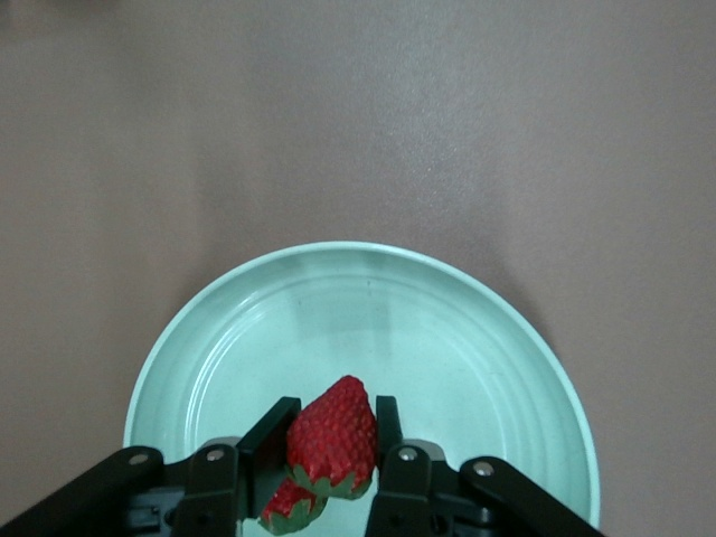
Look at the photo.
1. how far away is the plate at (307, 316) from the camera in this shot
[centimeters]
Its depth is about 20 centimeters.
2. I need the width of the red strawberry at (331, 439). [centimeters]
About 3 centimeters.
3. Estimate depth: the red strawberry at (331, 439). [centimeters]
Roughly 12 centimeters from the viewpoint.
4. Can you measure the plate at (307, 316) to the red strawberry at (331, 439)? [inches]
Somewhere around 3 inches.
